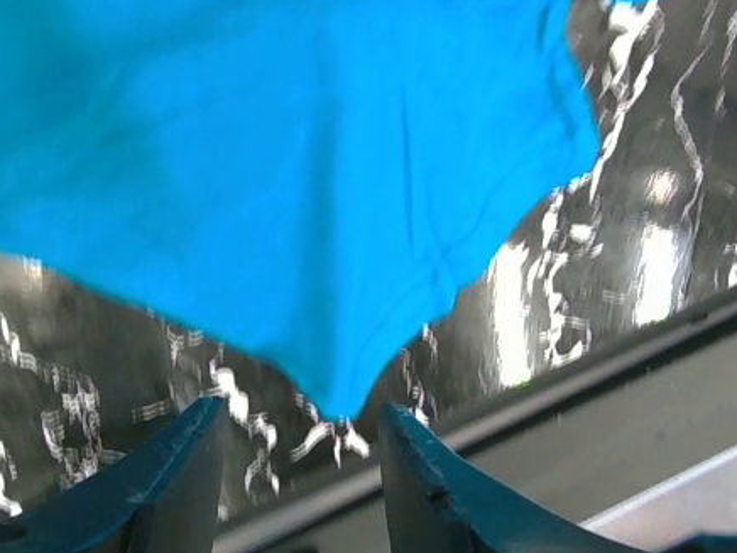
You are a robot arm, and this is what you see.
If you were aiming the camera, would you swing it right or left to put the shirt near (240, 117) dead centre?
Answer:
Left
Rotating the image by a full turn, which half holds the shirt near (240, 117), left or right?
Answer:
Left
